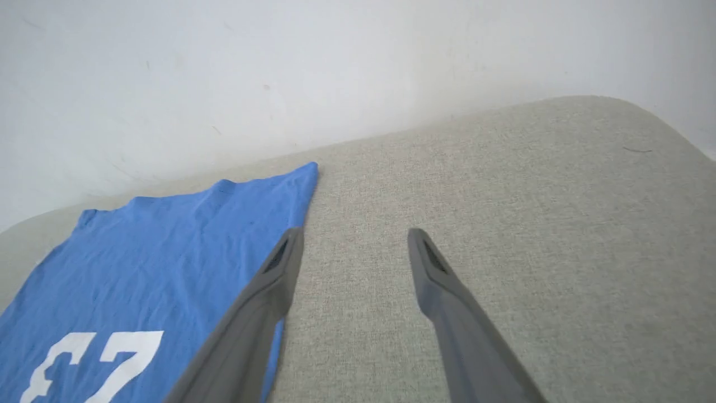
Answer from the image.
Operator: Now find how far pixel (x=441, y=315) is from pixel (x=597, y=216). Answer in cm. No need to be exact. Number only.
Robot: 19
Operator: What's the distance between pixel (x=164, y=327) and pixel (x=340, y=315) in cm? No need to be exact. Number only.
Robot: 15
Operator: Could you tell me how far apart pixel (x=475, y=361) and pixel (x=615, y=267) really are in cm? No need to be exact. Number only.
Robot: 17
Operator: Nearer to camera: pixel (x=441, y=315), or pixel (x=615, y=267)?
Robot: pixel (x=441, y=315)
